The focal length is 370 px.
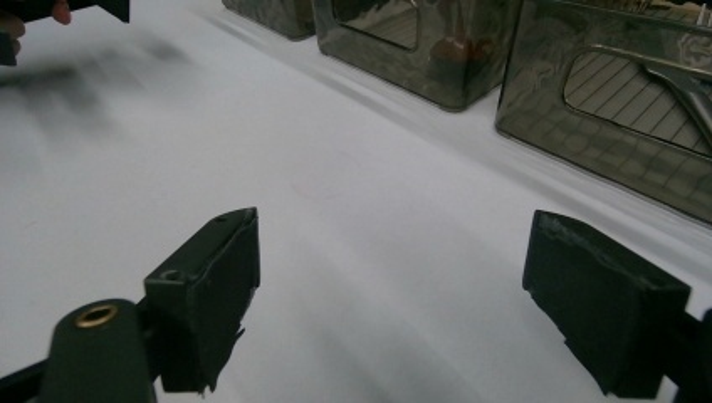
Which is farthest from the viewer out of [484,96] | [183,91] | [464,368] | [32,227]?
[183,91]

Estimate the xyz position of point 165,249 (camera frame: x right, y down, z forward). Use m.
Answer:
(-0.093, 0.023, 0.178)

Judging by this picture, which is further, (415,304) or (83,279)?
(83,279)

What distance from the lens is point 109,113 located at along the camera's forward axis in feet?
0.91

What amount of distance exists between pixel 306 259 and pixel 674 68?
16.6cm

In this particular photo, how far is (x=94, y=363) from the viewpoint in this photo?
4.9cm

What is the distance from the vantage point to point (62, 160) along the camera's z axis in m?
0.24

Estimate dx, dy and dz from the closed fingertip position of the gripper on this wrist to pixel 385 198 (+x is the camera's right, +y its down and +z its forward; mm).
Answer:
(6, -8, 74)

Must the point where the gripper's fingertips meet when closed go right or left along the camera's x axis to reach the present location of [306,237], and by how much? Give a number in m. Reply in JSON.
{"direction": "left", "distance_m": 0.032}

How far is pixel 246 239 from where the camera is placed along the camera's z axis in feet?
0.28

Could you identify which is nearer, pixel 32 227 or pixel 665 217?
pixel 665 217

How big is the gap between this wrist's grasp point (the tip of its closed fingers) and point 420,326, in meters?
0.05

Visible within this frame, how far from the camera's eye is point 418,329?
0.14 meters

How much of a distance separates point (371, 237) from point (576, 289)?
0.10m

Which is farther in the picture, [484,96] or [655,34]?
[484,96]

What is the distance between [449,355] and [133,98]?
0.30 m

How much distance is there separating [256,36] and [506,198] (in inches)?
11.43

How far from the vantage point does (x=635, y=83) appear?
0.785ft

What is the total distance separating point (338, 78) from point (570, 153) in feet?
0.55

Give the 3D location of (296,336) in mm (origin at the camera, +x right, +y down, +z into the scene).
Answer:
(-23, 52, 141)

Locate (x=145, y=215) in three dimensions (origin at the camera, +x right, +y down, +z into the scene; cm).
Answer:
(-11.3, 0.8, 19.5)

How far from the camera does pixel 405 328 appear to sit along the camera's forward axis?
13.9 cm

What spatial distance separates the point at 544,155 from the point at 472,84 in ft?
0.20

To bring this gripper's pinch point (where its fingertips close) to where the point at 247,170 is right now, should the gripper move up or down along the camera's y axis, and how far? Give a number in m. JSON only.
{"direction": "up", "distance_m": 0.025}

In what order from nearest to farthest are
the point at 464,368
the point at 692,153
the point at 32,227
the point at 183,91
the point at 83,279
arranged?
the point at 464,368 → the point at 692,153 → the point at 83,279 → the point at 32,227 → the point at 183,91

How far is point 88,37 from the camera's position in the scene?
394 millimetres

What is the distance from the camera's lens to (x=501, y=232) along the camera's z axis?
6.53 inches
